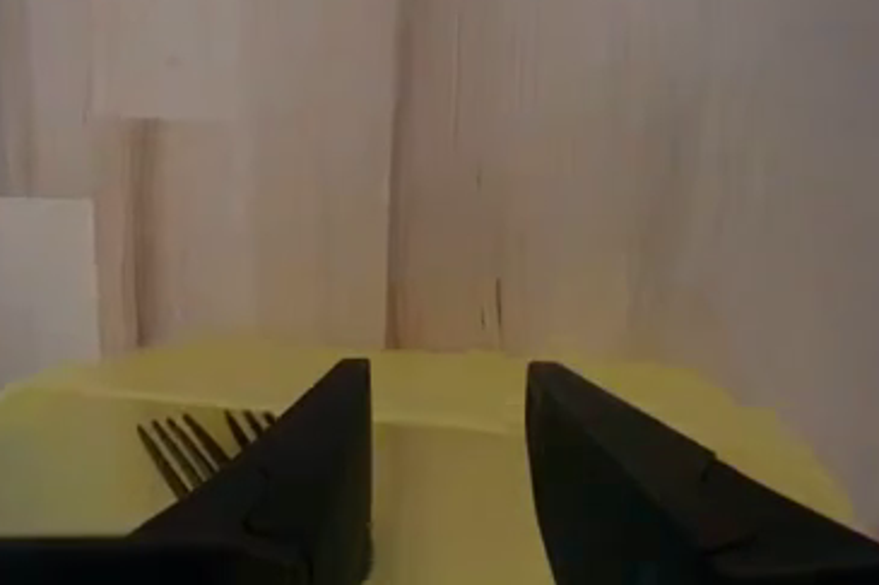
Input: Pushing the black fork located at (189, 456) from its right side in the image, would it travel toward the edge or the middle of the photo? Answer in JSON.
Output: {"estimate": "the edge"}
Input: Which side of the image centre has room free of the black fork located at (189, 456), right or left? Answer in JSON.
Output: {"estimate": "right"}
